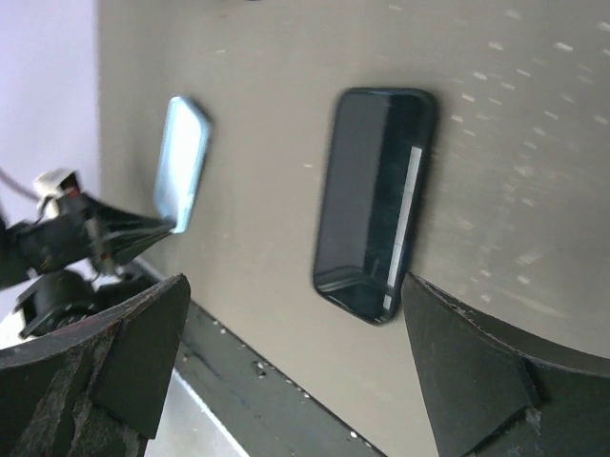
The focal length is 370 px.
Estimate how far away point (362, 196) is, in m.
0.246
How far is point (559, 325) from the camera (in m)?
0.181
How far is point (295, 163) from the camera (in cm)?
30.6
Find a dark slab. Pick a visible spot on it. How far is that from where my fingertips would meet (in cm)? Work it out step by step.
Where the fingertips would meet: pixel (295, 282), depth ≈ 14.9 cm
Dark slab: pixel (376, 200), depth ≈ 23.8 cm
Forward = object depth - fingertip depth = 23.8 - 14.9 = 8.9 cm
Right of the fingertips ≈ 5.0 cm
Down from the fingertips ≈ -4.0 cm
Distance = √(forward² + right² + down²) = √(8.9² + 5.0² + (-4.0)²) = 11.0 cm
